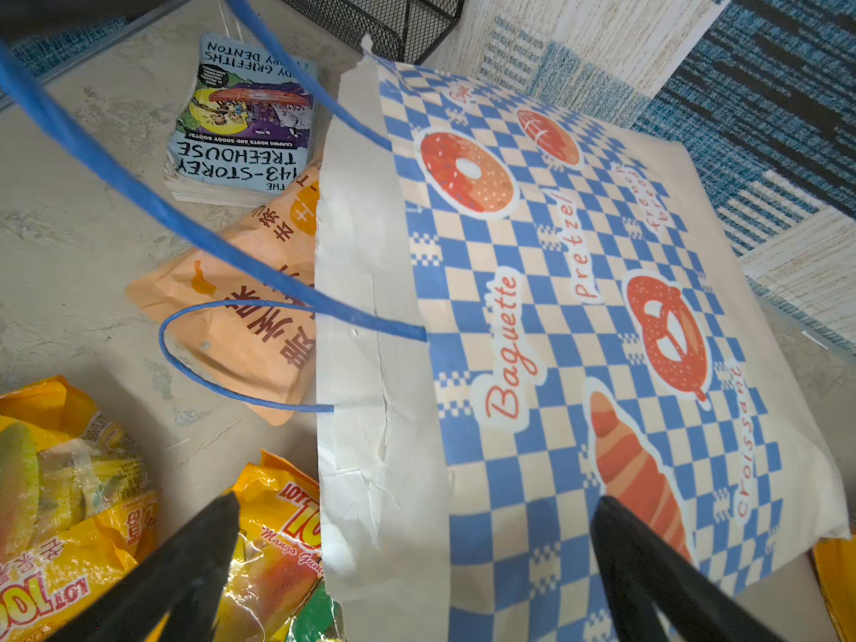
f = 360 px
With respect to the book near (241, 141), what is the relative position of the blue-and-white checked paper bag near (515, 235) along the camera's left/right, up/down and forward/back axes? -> 22.5cm to the right / 14.3cm down / 23.5cm back
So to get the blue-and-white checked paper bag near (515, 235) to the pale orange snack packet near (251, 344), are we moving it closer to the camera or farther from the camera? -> farther
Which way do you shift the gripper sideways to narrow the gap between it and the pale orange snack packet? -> left
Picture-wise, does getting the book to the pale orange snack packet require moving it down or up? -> down
